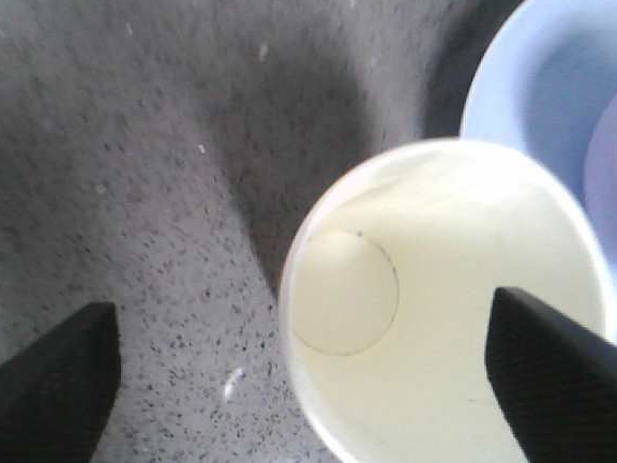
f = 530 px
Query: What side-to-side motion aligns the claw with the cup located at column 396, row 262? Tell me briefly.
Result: Looks like 47 mm right.
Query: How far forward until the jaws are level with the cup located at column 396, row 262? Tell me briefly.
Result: The cup located at column 396, row 262: 118 mm.
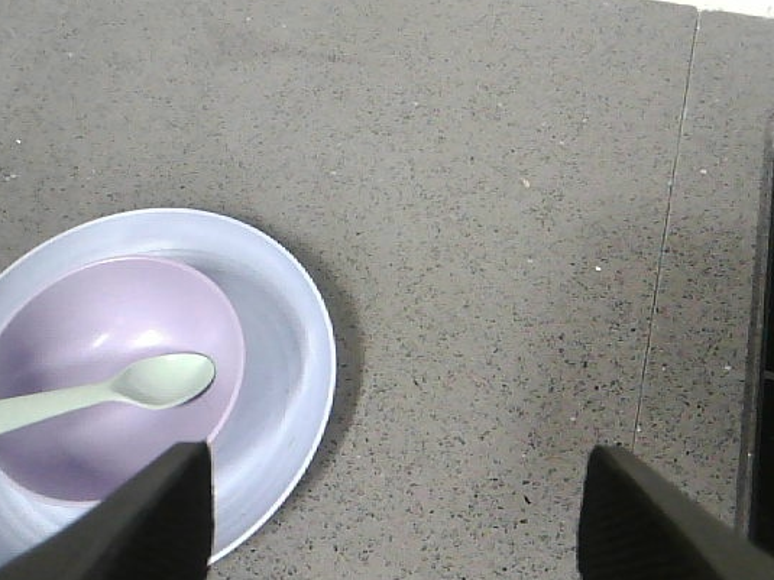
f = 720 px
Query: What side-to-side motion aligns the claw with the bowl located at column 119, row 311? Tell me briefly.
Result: Looks like 159 mm left.
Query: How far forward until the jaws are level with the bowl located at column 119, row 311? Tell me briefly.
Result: The bowl located at column 119, row 311: 284 mm.
